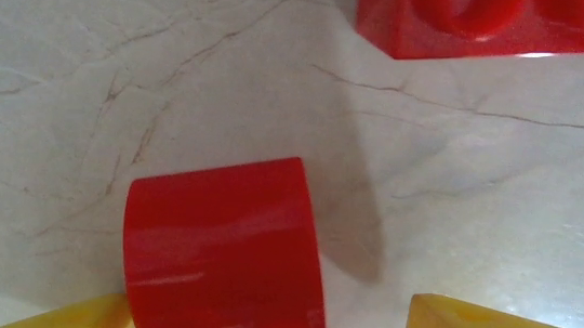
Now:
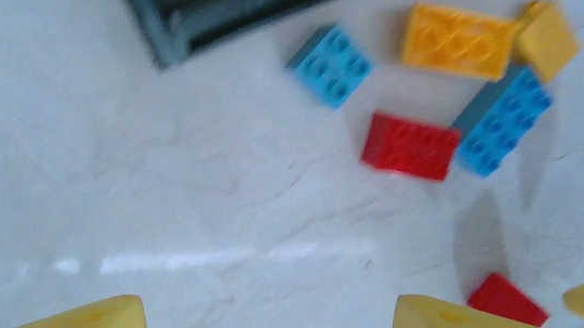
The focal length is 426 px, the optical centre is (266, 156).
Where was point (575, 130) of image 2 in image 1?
out of view
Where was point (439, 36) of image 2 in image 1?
out of view
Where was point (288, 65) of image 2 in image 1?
out of view
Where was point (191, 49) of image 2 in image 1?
out of view
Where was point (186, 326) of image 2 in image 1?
out of view
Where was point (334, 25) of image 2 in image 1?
out of view
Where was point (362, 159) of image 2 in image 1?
[362, 21]
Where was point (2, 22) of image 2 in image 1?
out of view
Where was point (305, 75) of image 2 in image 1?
out of view
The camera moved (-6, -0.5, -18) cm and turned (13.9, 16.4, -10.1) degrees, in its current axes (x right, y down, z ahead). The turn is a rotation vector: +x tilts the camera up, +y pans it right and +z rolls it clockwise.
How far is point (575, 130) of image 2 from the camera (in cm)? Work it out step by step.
Same point in image 1: out of view, so can't triangulate
Estimated depth ~ 29.2 cm
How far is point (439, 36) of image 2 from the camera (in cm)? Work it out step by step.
Same point in image 1: out of view, so can't triangulate
Estimated depth ~ 22.5 cm
